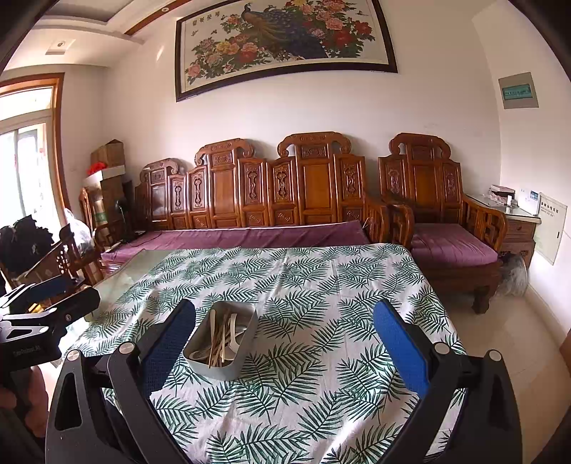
What's the distance between the spot at [211, 397] and the spot at [216, 222], in cm?
Answer: 148.1
What's the camera depth reading for the spot at [292, 240], in cm?
Answer: 131.1
How far does the camera sit from the spot at [216, 222], in cm?
Answer: 168.9
